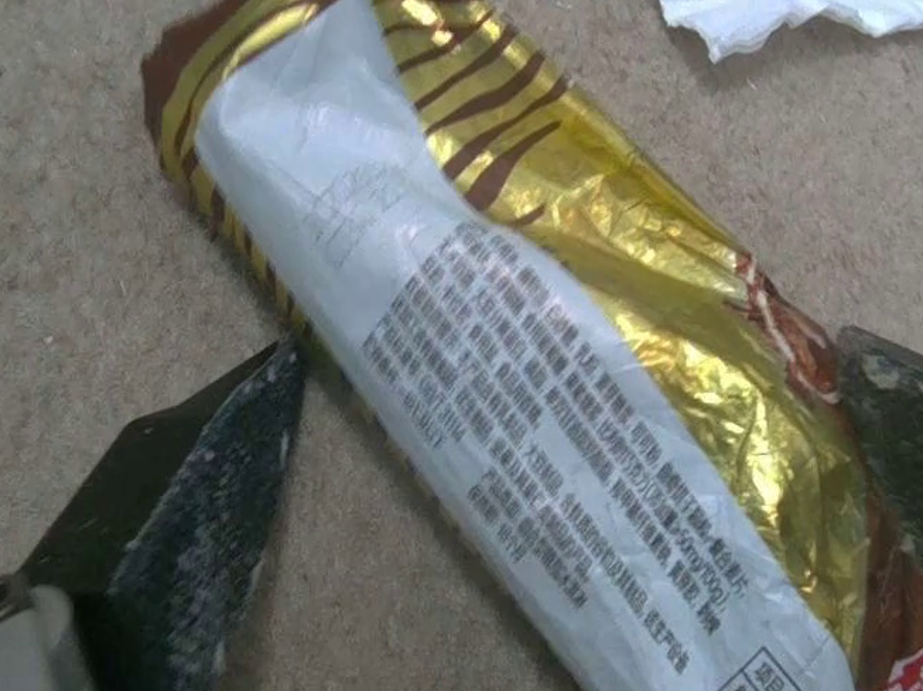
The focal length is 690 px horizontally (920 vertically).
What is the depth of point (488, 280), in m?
0.113
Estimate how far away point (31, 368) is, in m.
0.114
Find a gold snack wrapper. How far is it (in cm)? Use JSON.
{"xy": [704, 523], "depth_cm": 10.8}
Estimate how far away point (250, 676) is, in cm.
11.2
